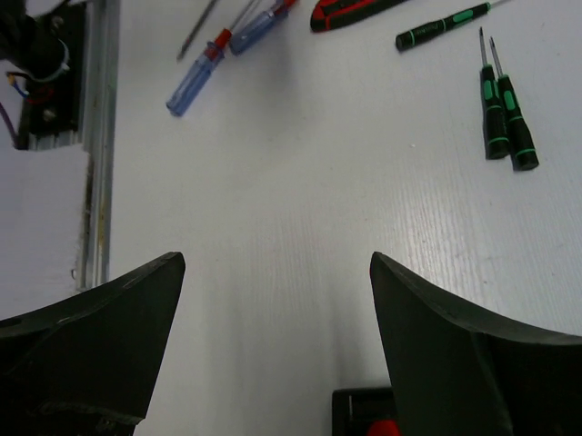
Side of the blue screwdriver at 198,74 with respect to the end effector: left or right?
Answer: Left!
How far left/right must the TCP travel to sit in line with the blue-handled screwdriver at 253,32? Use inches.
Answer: Should be 1.6 in to the left.
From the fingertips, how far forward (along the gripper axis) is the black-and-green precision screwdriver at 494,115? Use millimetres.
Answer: Still 208 mm.
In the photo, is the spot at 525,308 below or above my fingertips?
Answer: The spot at 525,308 appears below the fingertips in the photo.
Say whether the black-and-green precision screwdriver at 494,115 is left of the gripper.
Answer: No.
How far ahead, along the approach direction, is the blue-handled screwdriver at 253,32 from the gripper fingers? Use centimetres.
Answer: About 36.2 cm.
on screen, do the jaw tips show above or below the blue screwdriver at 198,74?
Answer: The jaw tips appear below the blue screwdriver at 198,74 in the photo.
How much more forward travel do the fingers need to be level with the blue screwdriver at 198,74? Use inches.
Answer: I'd say 12.8 in.
